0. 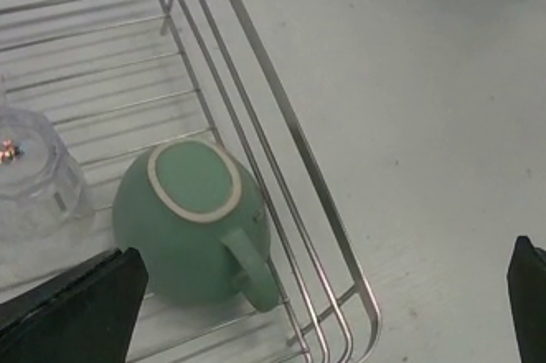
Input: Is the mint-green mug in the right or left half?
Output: Left.
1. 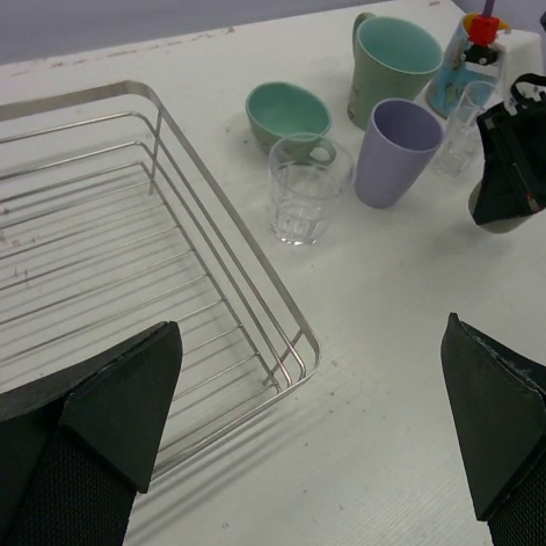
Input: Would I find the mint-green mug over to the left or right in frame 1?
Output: Right.
